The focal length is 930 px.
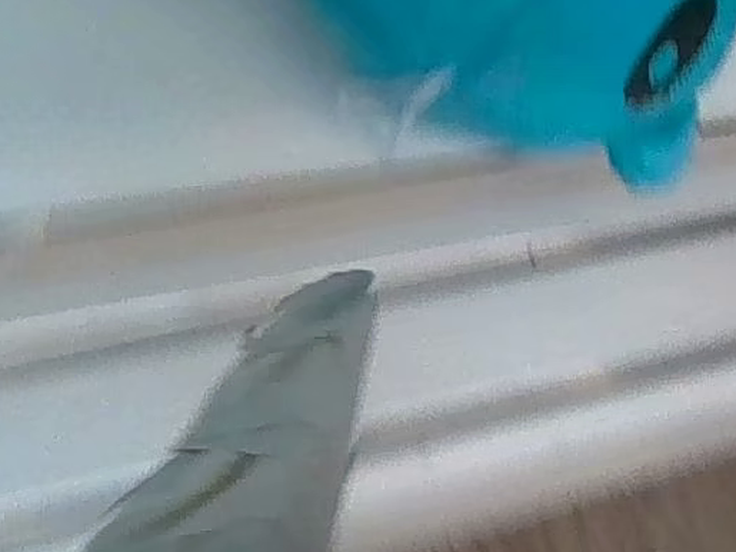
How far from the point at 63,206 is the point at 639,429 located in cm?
17.6

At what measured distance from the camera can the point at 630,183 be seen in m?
0.274

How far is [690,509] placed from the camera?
0.353 meters

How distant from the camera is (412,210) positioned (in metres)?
0.277

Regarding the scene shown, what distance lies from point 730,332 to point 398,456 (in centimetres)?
12.0

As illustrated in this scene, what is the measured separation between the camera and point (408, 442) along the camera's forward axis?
0.870ft

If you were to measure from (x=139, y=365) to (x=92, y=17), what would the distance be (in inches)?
3.51

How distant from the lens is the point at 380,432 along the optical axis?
26.4 cm

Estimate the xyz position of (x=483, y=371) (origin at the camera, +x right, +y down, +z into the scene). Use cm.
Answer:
(3.4, 2.8, 27.3)

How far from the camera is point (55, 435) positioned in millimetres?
247

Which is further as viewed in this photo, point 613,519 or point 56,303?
point 613,519

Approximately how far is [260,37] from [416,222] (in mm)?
65

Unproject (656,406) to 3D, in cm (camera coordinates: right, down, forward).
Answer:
(9.2, 4.2, 28.6)

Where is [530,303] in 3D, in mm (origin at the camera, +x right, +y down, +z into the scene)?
(50, 8, 279)

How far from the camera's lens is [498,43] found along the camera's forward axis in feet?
0.725

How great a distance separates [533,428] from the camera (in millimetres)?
275

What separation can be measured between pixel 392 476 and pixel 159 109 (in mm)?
116

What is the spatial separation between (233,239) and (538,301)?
90mm

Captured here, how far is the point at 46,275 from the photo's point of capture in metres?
0.253
